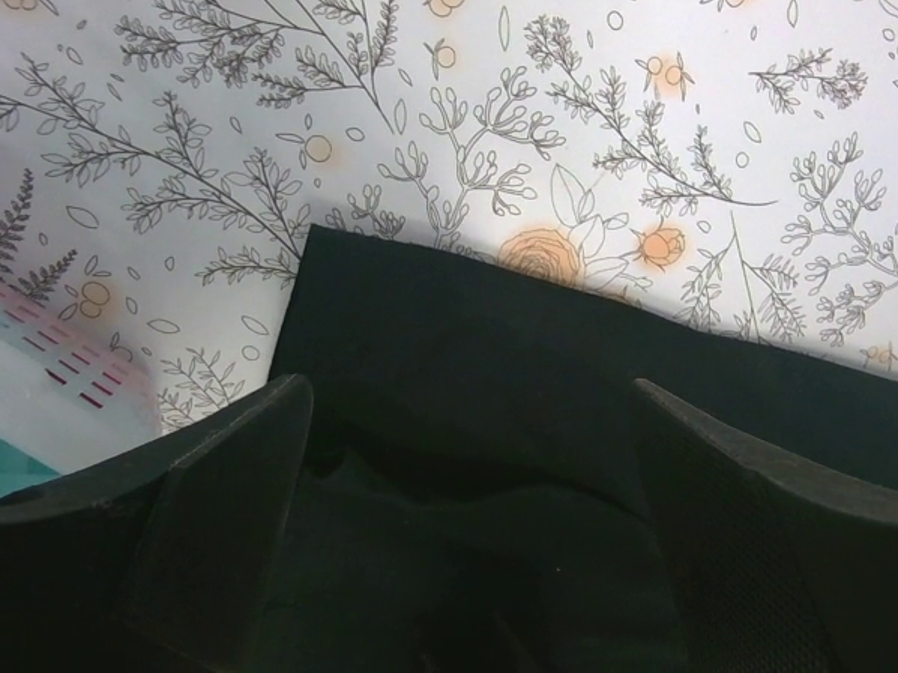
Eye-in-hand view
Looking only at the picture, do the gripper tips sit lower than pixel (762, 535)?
No

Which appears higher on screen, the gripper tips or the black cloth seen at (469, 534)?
The gripper tips

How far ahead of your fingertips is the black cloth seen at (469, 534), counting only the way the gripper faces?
About 0.6 inches

